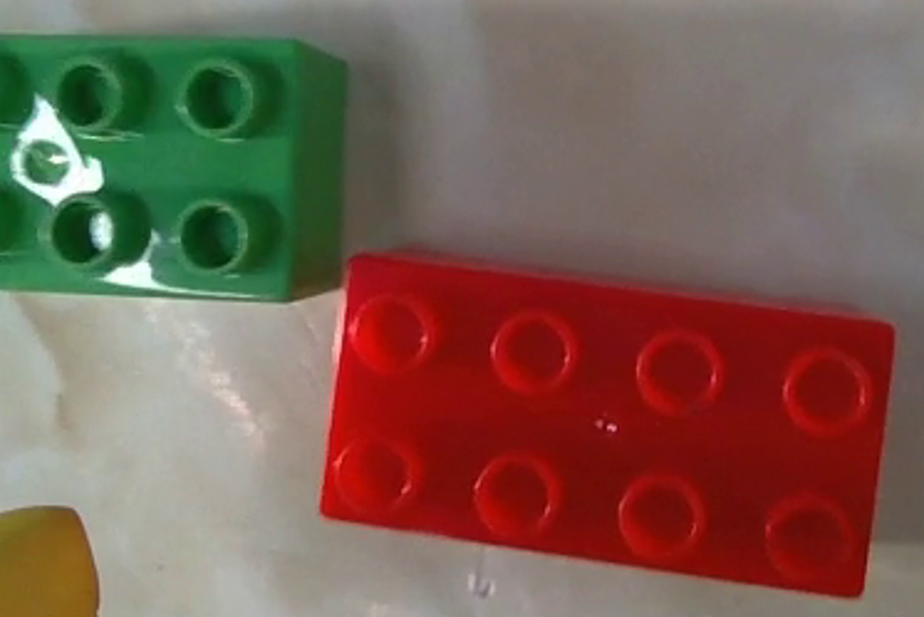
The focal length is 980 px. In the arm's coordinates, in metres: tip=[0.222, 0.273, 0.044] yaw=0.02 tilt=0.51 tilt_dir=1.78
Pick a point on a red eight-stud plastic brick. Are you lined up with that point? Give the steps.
Red eight-stud plastic brick: pixel (605, 424)
Going straight down, the gripper lands at: (587, 511)
Error right in the image ≈ 0.001 m
Error up in the image ≈ 0.010 m
Image right, in the arm's axes = (cos(yaw), sin(yaw)) = (cos(0.02), sin(0.02)) = (1.000, 0.020)
Image up, in the arm's axes = (-sin(yaw), cos(yaw)) = (-0.020, 1.000)
Move = error right × image right + error up × image up = 0.001 × (1.000, 0.020) + 0.010 × (-0.020, 1.000) = (0.001, 0.010) m
Target = tip + move = (0.222, 0.273) + (0.001, 0.010) = (0.223, 0.283) m
Distance to move = √(0.001² + 0.010²) = 0.010 m
Lined up (within 0.02 m)? 0.010 < 0.02, so yes
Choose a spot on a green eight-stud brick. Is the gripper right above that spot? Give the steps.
Green eight-stud brick: pixel (68, 167)
Going straight down, the gripper lands at: (587, 511)
Error right in the image ≈ -0.063 m
Error up in the image ≈ 0.039 m
Image right, in the arm's axes = (cos(yaw), sin(yaw)) = (cos(0.02), sin(0.02)) = (1.000, 0.020)
Image up, in the arm's axes = (-sin(yaw), cos(yaw)) = (-0.020, 1.000)
Move = error right × image right + error up × image up = -0.063 × (1.000, 0.020) + 0.039 × (-0.020, 1.000) = (-0.064, 0.038) m
Target = tip + move = (0.222, 0.273) + (-0.064, 0.038) = (0.158, 0.311) m
Distance to move = √((-0.064)² + 0.038²) = 0.074 m
Lined up (within 0.02 m)? 0.074 ≥ 0.02, so no
